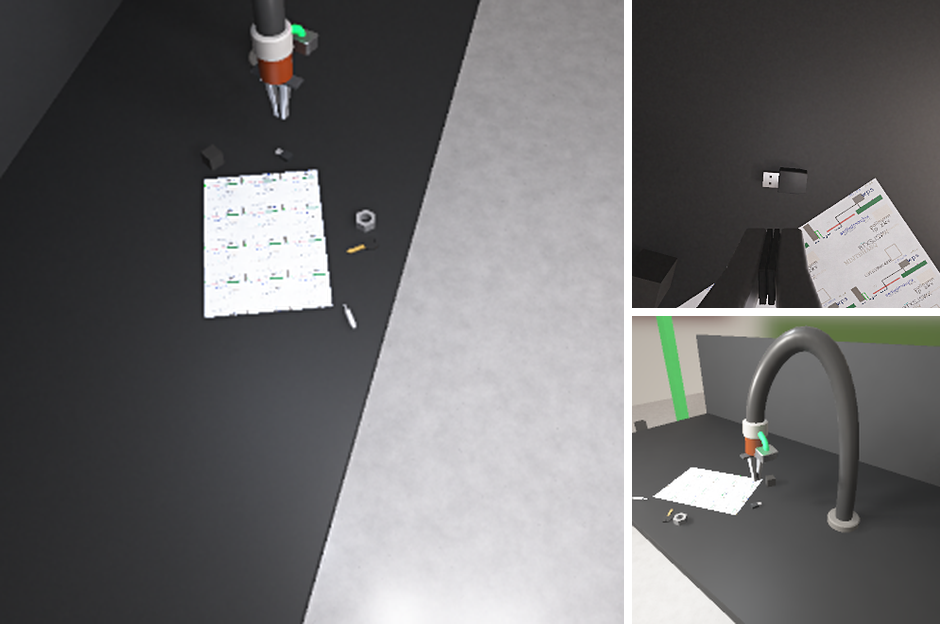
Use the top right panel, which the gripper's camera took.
**Question:** The plug: nearer than 40 millimeters to the end effector's fingertips?
(1) No
(2) Yes
**Answer:** 1

